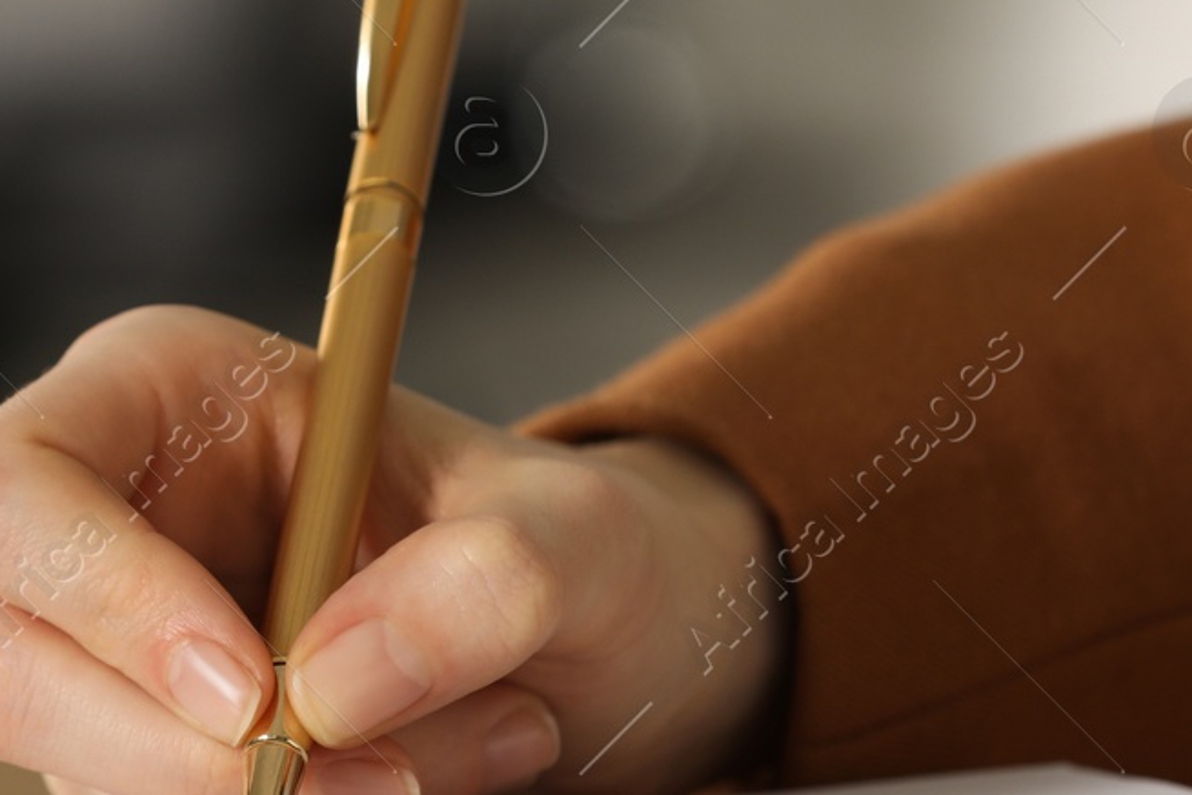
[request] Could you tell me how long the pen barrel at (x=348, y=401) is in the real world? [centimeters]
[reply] About 5.9 centimetres
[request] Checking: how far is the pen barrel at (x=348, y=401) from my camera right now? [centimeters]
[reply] About 52.7 centimetres
